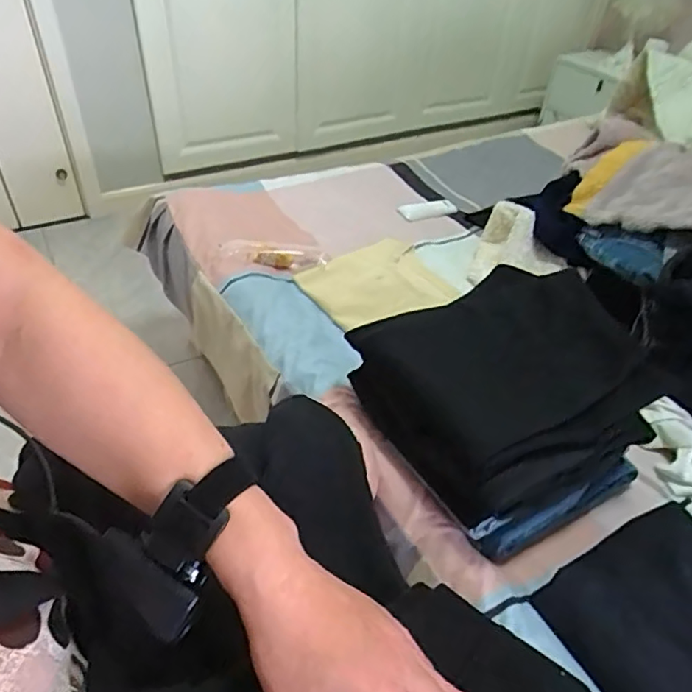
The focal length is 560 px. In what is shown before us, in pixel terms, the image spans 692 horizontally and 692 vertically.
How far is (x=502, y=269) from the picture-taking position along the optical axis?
74.9 cm

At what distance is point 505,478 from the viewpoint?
0.55m

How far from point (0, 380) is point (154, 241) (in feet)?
2.83

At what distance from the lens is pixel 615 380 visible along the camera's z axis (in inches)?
24.51

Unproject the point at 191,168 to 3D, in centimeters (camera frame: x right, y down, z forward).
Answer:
(-52.6, -60.3, 191.1)

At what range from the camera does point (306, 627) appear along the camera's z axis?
11.92 inches

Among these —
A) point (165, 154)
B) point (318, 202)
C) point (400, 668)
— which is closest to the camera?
point (400, 668)

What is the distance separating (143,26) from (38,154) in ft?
1.60

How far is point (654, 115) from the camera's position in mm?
1171

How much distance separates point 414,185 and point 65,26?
108.6 centimetres

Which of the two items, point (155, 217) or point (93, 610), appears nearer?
point (93, 610)

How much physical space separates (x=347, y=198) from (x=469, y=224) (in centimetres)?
28.6

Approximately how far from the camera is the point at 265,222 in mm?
1171

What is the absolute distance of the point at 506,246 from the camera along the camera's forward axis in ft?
3.30

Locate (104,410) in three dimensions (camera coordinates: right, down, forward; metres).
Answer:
(-0.134, 0.036, 0.312)

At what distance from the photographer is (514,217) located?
1.01 m

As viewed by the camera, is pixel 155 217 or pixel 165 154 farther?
pixel 165 154

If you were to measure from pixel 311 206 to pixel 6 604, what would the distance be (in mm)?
1146

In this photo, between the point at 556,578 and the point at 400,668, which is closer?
the point at 400,668

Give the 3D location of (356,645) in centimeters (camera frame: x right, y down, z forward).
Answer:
(0.6, 16.5, 31.1)

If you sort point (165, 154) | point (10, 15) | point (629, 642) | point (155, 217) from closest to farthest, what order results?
point (629, 642)
point (155, 217)
point (10, 15)
point (165, 154)

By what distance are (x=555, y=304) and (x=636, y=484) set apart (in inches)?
9.69

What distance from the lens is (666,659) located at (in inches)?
20.38
